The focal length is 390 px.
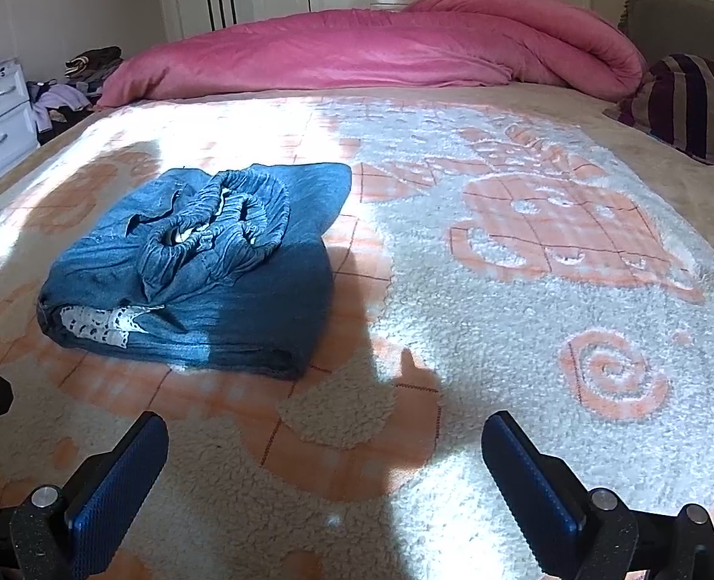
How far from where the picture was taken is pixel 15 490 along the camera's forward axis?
0.430 feet

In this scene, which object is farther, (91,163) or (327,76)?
(327,76)

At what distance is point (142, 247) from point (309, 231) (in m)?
0.110

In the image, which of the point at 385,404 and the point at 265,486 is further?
the point at 385,404

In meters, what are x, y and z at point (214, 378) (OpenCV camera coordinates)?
(-0.076, 0.047, 0.195)

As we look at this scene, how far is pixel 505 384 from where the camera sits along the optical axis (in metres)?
0.186

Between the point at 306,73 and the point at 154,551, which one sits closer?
the point at 154,551

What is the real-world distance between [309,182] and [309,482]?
0.775ft

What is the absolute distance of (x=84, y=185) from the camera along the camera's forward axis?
0.424 m

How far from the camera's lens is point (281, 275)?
0.776 feet

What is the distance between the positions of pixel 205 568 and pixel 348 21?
129.5 centimetres

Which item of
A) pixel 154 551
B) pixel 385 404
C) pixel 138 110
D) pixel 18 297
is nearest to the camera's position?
pixel 154 551

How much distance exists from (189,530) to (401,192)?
317mm

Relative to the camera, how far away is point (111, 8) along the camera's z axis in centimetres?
182.6

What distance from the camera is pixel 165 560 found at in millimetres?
120

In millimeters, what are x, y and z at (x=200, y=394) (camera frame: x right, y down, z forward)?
(-82, 54, 187)

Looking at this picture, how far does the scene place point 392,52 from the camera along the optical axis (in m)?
0.750

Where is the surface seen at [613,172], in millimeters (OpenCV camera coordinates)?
(340, -157, 415)

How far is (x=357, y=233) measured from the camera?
0.301 m

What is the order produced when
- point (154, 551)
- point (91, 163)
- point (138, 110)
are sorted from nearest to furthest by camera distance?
point (154, 551), point (91, 163), point (138, 110)

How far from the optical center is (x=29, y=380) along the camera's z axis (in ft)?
0.610

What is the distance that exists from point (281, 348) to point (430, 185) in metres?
0.246

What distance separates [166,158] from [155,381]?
38.8cm
